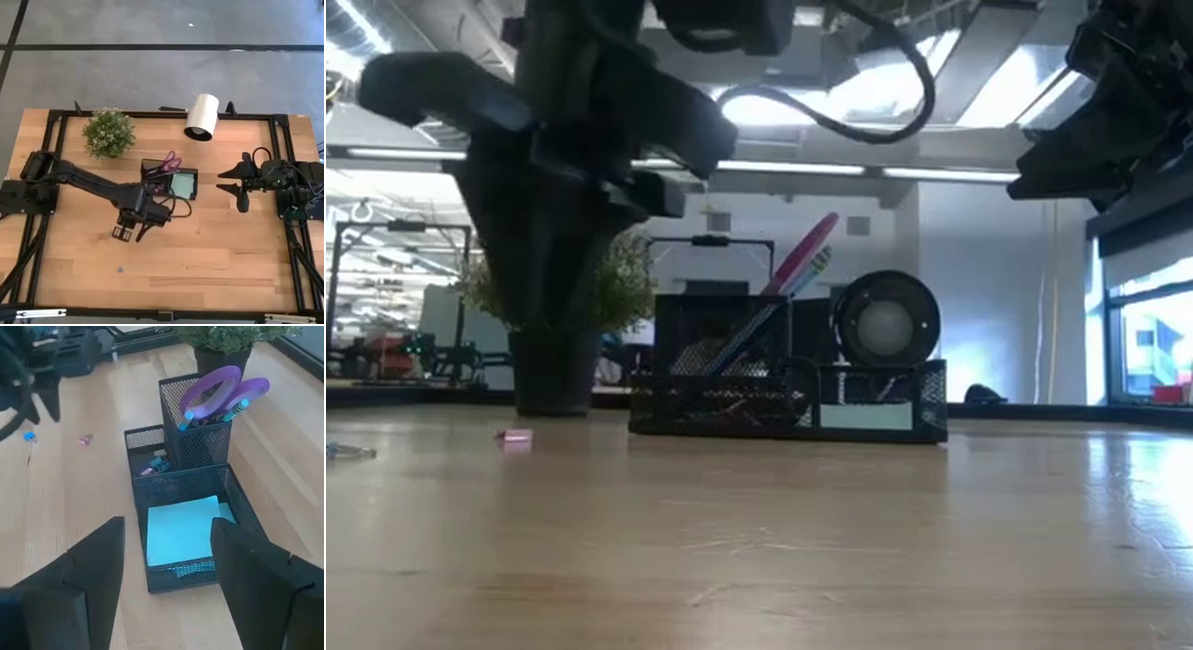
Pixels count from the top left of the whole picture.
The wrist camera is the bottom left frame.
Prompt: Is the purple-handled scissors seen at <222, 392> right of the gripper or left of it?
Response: right

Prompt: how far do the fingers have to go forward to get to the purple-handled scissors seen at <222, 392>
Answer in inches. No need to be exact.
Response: 5 in

